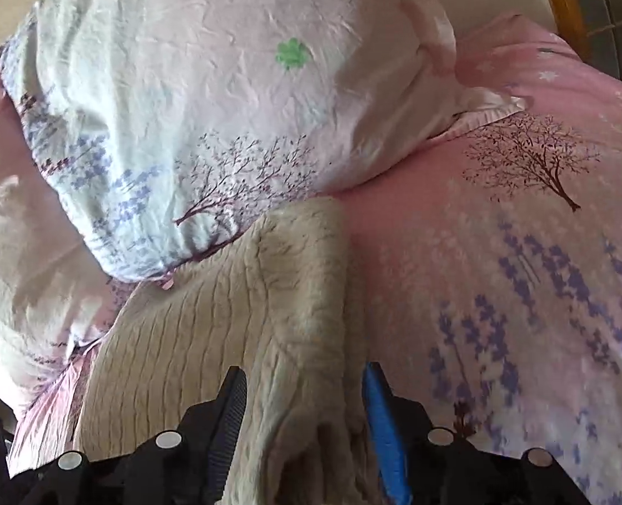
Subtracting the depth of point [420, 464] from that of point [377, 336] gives 5.1 in.
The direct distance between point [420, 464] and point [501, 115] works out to 11.6 in.
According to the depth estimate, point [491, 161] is 9.2 in from the camera.
